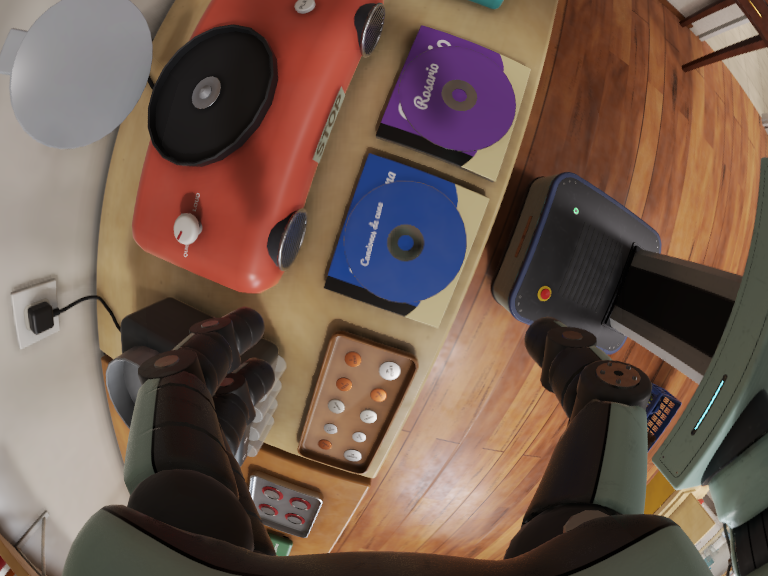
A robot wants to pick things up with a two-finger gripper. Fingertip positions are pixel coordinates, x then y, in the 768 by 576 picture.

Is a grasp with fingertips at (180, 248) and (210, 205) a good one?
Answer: Yes

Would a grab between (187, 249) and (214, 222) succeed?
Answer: Yes

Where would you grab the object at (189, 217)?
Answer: [[193, 199], [197, 254]]

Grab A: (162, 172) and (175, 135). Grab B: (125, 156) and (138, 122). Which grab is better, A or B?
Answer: A

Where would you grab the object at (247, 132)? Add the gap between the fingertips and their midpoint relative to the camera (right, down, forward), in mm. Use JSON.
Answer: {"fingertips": [[164, 169], [177, 144]], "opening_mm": 27, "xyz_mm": [-193, -118, 209]}

